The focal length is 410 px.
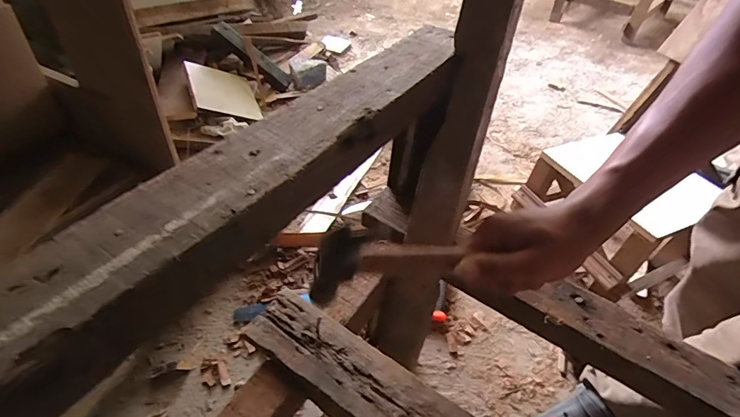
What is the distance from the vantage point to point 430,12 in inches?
92.41

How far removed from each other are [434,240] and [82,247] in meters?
0.300

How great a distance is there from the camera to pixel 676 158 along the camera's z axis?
32.8 centimetres

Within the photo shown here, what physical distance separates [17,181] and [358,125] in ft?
3.384

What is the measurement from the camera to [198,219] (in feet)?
0.682

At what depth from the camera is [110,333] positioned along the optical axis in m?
0.175

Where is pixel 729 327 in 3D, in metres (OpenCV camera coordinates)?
(0.371, 0.123, 0.427)

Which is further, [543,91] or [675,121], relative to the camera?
[543,91]

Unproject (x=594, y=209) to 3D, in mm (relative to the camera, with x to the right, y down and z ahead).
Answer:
(184, 1, 339)

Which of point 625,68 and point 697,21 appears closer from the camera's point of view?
point 697,21

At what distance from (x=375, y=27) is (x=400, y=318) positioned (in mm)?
1916

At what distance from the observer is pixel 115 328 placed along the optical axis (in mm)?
177

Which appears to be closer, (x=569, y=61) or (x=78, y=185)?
(x=78, y=185)

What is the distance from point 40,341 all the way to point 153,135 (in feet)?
2.839

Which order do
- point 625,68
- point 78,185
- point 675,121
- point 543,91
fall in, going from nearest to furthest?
1. point 675,121
2. point 78,185
3. point 543,91
4. point 625,68

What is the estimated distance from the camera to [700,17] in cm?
91.3

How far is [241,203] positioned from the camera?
0.219 meters

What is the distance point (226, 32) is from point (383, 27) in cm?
93.1

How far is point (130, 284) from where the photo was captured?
0.177 metres

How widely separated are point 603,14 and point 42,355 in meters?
2.907

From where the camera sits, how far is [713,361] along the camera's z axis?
1.277ft

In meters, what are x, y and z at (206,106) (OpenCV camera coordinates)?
(-0.459, -0.287, 1.170)

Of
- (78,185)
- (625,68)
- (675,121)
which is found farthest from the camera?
(625,68)
